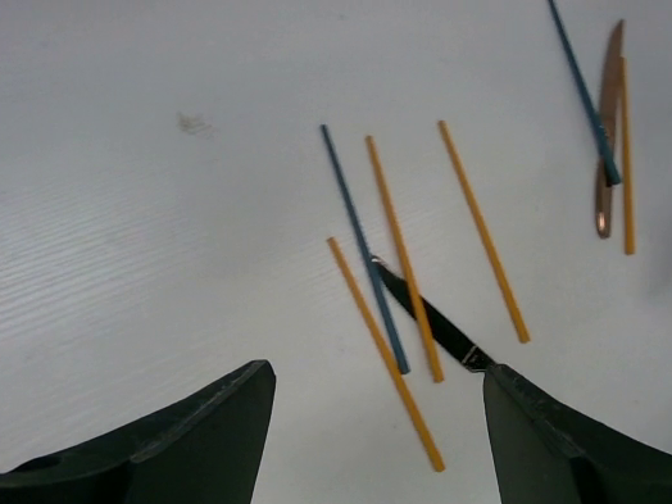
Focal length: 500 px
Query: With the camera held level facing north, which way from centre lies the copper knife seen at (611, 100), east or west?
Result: east
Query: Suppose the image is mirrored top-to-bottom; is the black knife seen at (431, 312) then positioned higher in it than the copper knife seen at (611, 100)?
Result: yes
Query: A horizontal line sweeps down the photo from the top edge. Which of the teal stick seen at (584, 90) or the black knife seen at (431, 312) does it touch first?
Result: the teal stick
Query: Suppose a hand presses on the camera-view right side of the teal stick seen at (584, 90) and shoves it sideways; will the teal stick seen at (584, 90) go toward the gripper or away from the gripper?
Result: toward the gripper
